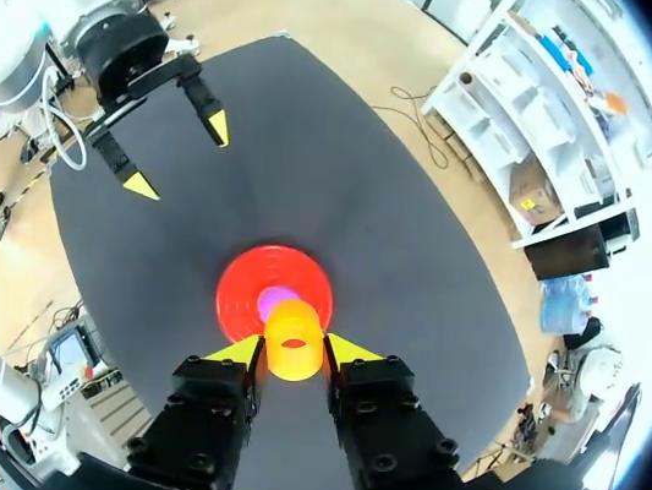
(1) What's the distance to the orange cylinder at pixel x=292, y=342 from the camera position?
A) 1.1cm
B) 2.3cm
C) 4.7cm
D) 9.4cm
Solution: D
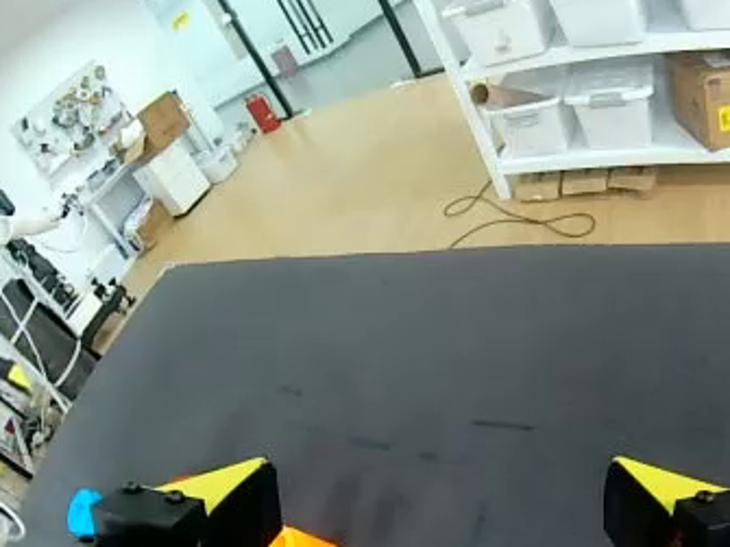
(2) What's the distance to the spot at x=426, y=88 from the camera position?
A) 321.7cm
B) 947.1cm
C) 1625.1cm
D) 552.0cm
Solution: A
